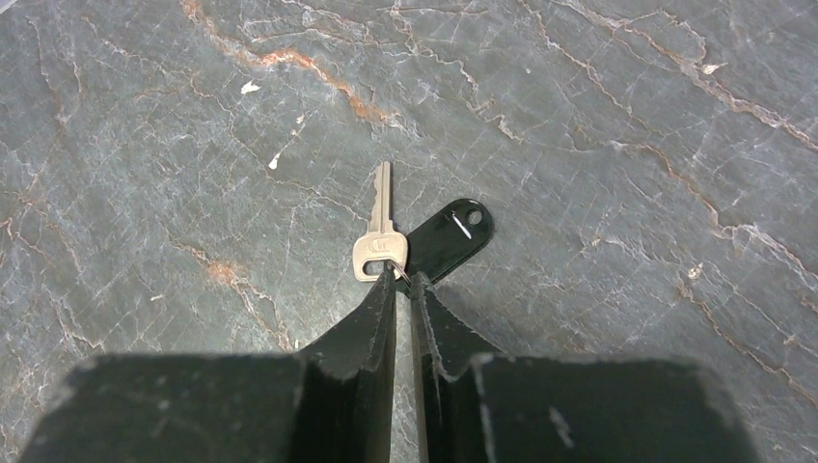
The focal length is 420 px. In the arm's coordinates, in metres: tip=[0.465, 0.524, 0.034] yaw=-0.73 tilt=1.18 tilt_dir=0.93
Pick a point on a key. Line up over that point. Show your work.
Key: at (382, 245)
Going straight down, the gripper lands at: (411, 286)
Error right in the image ≈ -0.012 m
Error up in the image ≈ 0.018 m
Image right, in the arm's axes = (cos(yaw), sin(yaw)) = (cos(-0.73), sin(-0.73)) = (0.745, -0.667)
Image up, in the arm's axes = (-sin(yaw), cos(yaw)) = (0.667, 0.745)
Move = error right × image right + error up × image up = -0.012 × (0.745, -0.667) + 0.018 × (0.667, 0.745) = (0.003, 0.021) m
Target = tip + move = (0.465, 0.524) + (0.003, 0.021) = (0.468, 0.545) m
Length of the move = √(0.003² + 0.021²) = 0.021 m
Lined up before the move (within 0.02 m)? 0.021 ≥ 0.02, so no
